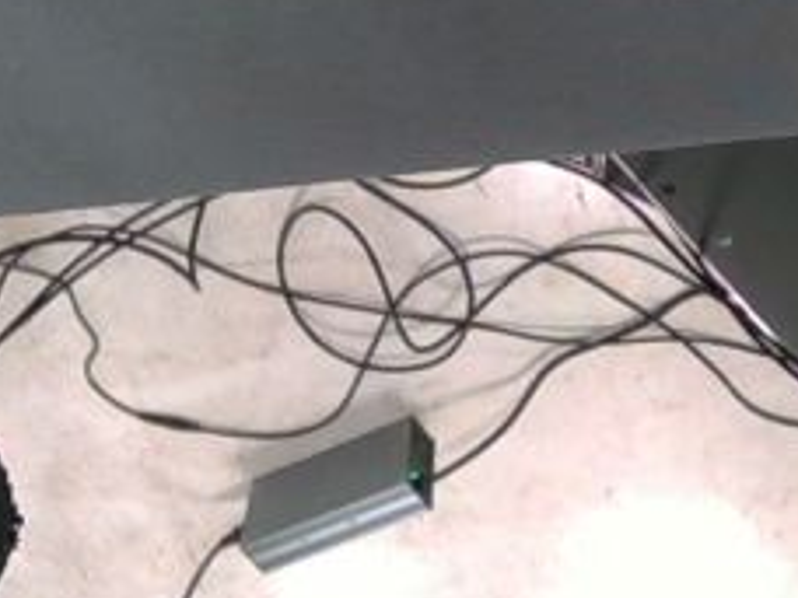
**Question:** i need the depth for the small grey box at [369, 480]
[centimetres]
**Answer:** 149.1 cm.

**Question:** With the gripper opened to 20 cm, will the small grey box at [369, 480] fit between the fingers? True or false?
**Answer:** True.

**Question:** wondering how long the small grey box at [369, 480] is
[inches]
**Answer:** 9.2 in.

